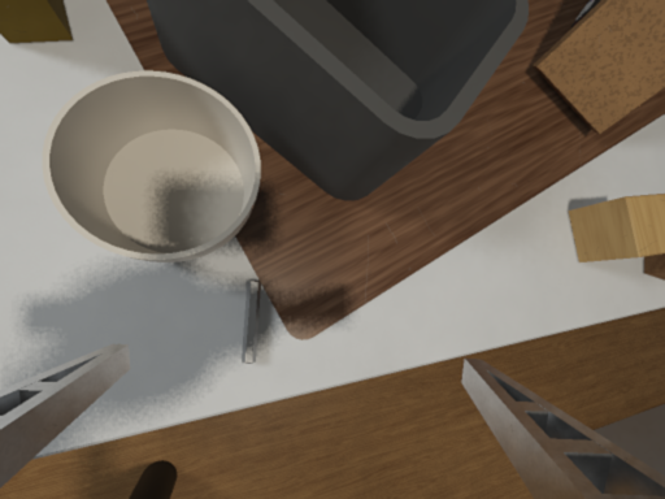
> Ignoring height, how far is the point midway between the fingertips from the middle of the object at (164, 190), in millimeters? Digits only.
104
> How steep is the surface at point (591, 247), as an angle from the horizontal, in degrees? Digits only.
90
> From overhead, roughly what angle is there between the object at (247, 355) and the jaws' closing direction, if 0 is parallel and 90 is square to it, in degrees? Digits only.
90
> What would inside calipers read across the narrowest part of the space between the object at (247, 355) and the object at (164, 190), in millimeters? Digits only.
27
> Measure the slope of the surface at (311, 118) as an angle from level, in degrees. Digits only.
90
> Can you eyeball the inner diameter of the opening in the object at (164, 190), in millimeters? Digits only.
91
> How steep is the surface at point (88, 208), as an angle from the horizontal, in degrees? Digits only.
82
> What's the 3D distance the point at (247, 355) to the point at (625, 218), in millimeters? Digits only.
298
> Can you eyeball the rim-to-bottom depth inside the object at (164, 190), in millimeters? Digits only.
45
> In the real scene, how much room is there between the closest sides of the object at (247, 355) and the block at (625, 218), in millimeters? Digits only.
278
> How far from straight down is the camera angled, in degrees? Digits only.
18
